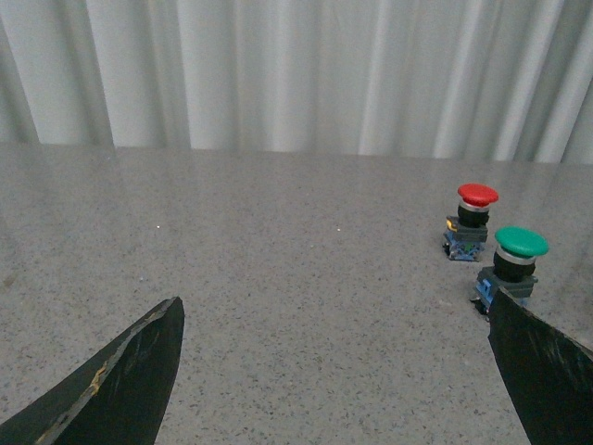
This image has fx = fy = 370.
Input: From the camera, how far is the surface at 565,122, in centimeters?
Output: ~64.6cm
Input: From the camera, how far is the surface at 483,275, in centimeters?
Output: ~31.3cm
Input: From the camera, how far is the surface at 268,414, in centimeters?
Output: ~23.1cm
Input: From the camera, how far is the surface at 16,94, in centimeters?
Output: ~67.6cm
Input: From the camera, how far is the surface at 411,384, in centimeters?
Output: ~25.3cm
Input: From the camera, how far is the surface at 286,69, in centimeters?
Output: ~62.0cm
